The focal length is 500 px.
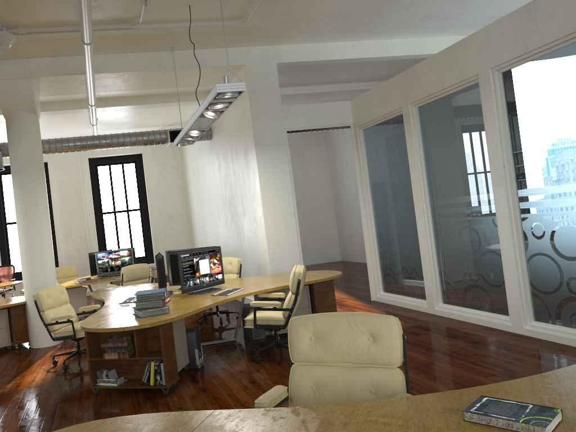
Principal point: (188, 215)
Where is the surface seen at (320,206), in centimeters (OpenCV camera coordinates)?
(417, -29, 1569)

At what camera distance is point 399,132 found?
7.38 metres

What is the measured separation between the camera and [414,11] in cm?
754

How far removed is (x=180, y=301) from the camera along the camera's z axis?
5.86m

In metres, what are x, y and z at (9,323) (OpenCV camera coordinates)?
(-2.84, 1.71, 7.93)

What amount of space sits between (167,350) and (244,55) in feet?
17.3

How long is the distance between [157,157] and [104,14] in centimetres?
848

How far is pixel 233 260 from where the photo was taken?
27.0ft

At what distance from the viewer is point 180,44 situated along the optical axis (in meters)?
7.76

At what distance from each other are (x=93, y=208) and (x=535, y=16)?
454 inches

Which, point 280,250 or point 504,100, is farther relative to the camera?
point 280,250

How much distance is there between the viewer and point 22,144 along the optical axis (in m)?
7.81

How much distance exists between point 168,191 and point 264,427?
13.0 metres

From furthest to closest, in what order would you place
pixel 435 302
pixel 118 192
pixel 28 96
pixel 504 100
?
pixel 118 192 > pixel 28 96 > pixel 435 302 > pixel 504 100

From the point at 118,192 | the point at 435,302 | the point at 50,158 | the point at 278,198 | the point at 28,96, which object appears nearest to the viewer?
the point at 435,302

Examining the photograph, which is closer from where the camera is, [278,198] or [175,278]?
[175,278]

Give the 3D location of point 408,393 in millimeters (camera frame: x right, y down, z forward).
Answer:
(1123, 905, 2543)

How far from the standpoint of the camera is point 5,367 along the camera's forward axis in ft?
22.2

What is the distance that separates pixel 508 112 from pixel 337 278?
6.76m

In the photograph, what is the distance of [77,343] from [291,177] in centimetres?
428

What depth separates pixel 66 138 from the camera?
34.3 ft

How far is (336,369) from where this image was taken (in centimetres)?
271

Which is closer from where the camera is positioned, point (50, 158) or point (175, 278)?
point (175, 278)
